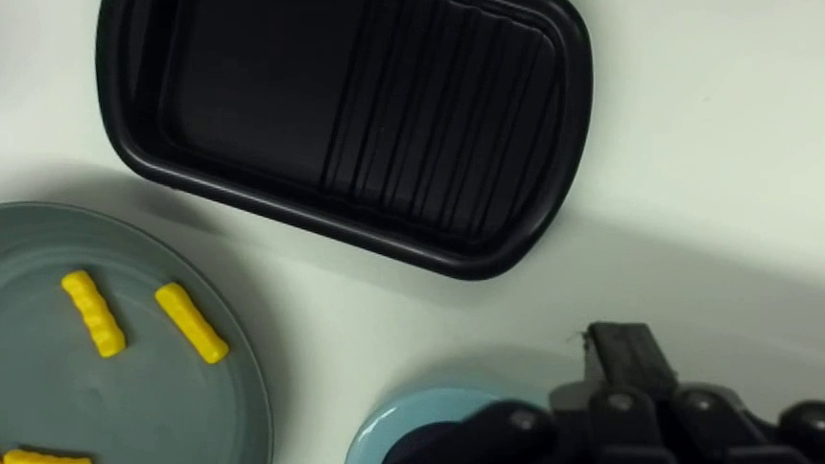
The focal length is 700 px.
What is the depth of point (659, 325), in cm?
40.2
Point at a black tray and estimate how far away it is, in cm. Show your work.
Location: (344, 76)
Opposite edges: (102, 7), (579, 157)
Size in pixels = sqrt((579 - 102)^2 + (157 - 7)^2) = 500 px
Real size: about 26.0 cm
Depth = focal length * real size / size in pixels = 700 * 26.0 / 500 = 36.4 cm
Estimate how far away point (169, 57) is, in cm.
39.5
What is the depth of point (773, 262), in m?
0.390
